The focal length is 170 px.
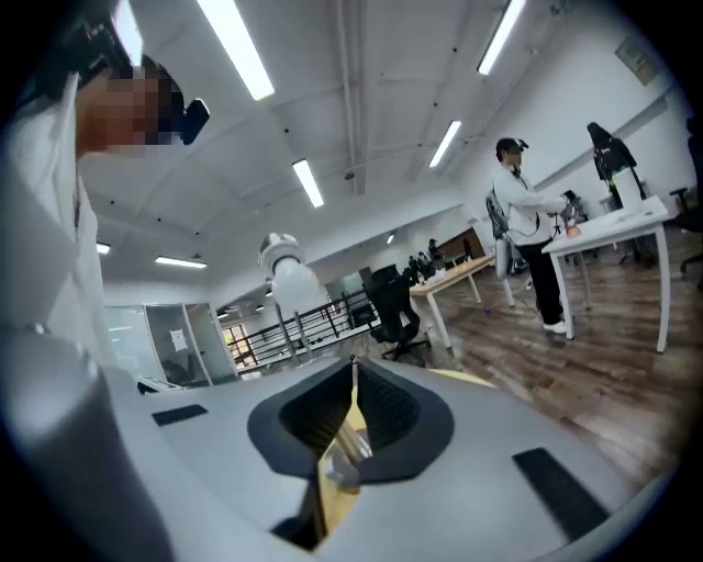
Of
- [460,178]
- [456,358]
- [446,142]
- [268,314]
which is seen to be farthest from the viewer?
[268,314]

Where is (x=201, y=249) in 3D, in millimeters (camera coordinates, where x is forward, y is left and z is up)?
(3636, 4237, 737)

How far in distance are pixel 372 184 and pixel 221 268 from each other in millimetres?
5080

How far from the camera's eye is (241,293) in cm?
424.1

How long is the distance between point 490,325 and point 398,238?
418.8 centimetres

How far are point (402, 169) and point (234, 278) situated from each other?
5.582 meters

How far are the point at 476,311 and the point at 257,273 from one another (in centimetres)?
509.6

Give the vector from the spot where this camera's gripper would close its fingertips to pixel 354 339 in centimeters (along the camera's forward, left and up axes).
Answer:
(355.9, -2.8, -141.6)

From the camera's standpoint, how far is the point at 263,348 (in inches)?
174.43

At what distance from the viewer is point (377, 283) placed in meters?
1.692

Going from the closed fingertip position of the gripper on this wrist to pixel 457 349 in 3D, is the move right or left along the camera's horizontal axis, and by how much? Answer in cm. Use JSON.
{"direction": "right", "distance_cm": 116.4}

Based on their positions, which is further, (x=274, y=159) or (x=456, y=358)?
(x=274, y=159)

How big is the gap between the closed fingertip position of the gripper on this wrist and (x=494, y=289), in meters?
3.763

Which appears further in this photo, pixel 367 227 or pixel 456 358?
pixel 367 227

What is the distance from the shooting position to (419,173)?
381.5 centimetres

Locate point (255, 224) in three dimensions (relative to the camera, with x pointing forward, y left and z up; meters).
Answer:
(4.111, 2.727, 1.440)

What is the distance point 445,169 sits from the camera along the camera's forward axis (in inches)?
152.10

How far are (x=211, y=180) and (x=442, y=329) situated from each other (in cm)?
437.5

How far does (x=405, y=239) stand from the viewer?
5.380 meters

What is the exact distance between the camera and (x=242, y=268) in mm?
4264

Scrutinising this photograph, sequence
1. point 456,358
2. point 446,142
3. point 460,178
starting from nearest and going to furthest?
1. point 456,358
2. point 446,142
3. point 460,178

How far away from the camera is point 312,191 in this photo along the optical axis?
8.492 feet

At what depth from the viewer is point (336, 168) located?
3280 millimetres

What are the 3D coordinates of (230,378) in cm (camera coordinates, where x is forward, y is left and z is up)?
(371.3, 359.5, -298.6)

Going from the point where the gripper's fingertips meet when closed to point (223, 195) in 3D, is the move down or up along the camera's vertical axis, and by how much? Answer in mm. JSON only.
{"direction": "up", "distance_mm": 1717}

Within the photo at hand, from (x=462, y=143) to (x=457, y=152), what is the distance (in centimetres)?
32.6
